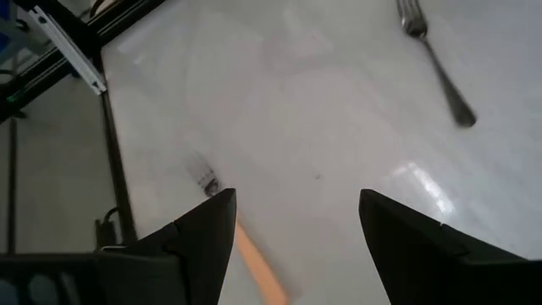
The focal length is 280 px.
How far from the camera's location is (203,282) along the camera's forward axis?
72 mm

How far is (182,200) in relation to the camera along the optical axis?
337mm

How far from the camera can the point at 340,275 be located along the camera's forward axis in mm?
246

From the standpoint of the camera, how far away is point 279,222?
286 millimetres

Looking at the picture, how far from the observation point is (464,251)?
0.199 feet

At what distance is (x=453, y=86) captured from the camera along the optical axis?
10.72 inches

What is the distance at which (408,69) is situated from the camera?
29.6cm

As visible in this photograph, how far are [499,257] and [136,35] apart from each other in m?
0.589

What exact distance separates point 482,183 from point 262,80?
0.858ft

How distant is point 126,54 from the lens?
493mm

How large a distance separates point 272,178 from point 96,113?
360 millimetres

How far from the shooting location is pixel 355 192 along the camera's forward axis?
270 mm

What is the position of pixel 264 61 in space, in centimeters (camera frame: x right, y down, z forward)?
(-1.3, -12.4, 37.0)

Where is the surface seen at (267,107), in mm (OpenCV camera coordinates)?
(-9, -58, 343)

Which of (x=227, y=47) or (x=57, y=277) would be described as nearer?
(x=57, y=277)

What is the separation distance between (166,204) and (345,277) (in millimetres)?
227

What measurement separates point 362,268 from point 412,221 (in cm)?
18.9

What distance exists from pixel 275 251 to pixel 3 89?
69.6 cm

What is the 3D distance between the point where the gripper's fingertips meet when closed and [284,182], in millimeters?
191

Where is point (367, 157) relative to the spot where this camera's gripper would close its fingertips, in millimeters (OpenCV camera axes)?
(84, -15, 169)

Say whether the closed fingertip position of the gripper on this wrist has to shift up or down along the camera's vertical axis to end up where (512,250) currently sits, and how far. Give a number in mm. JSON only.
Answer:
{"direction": "down", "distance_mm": 57}

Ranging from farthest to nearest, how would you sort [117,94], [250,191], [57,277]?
1. [117,94]
2. [250,191]
3. [57,277]

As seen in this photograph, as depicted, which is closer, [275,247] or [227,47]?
[275,247]

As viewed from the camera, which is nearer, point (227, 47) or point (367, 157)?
point (367, 157)

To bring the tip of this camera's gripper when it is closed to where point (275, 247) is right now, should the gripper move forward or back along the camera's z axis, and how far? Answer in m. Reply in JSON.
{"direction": "forward", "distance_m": 0.167}

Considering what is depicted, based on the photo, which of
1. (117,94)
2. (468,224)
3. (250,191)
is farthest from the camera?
(117,94)

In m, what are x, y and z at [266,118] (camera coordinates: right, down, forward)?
(-0.010, -0.043, 0.337)
